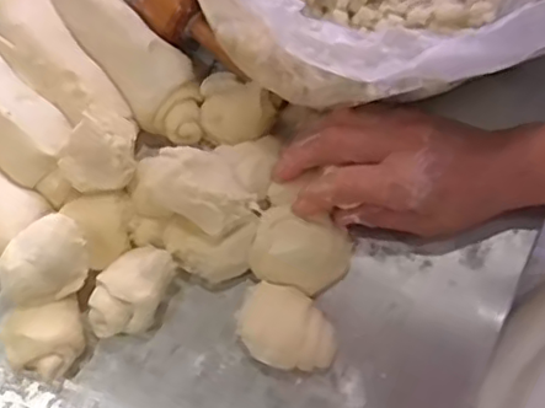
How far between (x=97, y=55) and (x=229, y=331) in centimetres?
21.4

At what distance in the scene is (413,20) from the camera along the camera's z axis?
0.422m

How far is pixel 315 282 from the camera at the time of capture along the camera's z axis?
470 mm

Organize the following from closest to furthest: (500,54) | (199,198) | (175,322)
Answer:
1. (500,54)
2. (199,198)
3. (175,322)

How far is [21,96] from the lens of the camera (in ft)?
1.584

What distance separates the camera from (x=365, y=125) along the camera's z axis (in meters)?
0.447

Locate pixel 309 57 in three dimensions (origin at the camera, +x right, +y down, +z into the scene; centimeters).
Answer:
(2.0, -8.1, 38.8)

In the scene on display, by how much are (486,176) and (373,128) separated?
0.080 m

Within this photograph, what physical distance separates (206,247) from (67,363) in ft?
0.382

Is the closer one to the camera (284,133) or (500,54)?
(500,54)

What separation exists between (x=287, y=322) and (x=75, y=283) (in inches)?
5.47

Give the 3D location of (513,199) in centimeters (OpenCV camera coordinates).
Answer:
(15.9, -0.3, 46.3)

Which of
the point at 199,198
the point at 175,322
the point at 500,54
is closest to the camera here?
the point at 500,54

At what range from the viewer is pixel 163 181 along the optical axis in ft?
1.463

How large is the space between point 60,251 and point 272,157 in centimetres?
15.0

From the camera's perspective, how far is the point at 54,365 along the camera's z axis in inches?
17.86

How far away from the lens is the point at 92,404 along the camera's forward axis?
0.475 metres

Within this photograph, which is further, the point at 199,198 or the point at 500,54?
the point at 199,198

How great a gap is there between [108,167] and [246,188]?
89mm

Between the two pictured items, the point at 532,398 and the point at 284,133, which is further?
the point at 284,133

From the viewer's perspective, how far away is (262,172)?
473 mm

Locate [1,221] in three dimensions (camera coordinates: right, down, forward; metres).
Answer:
(-0.178, 0.012, 0.466)

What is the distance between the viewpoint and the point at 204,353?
1.587 ft
